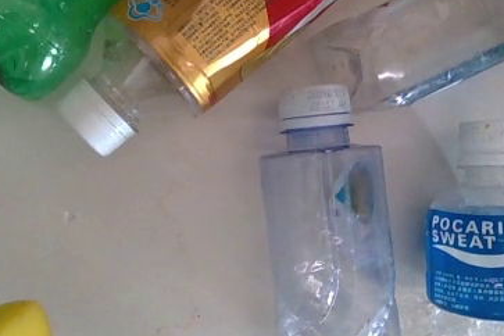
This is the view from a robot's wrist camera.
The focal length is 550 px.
Which direction should the gripper move sideways to give the Pocari Sweat bottle a wide berth?
left
After the gripper moves 0.09 m in its pointing direction, are the fingertips beyond the point level with the Pocari Sweat bottle?
no
